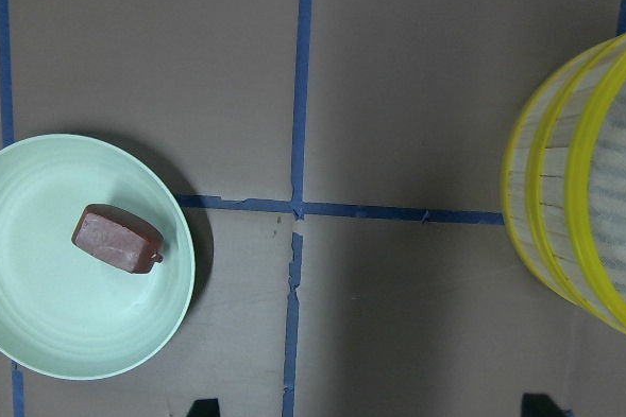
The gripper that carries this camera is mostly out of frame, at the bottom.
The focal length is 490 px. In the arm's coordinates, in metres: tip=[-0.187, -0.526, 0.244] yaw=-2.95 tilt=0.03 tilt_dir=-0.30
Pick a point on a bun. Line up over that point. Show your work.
Bun: pixel (117, 239)
Where the gripper would land: (353, 271)
Offset right in the picture: about -0.177 m
Offset up in the picture: about 0.035 m
Picture right, in the arm's axes = (cos(yaw), sin(yaw)) = (cos(-2.95), sin(-2.95)) = (-0.982, -0.190)
Picture up, in the arm's axes = (-sin(yaw), cos(yaw)) = (0.190, -0.982)
Move = offset right * picture right + offset up * picture up = -0.177 * (-0.982, -0.190) + 0.035 * (0.190, -0.982) = (0.180, -0.001) m
Target = tip + move = (-0.187, -0.526) + (0.180, -0.001) = (-0.007, -0.527) m
Distance to move = sqrt(0.180^2 + (-0.001)^2) = 0.180 m
Already lined up (within 0.02 m)? 0.180 >= 0.02, so no
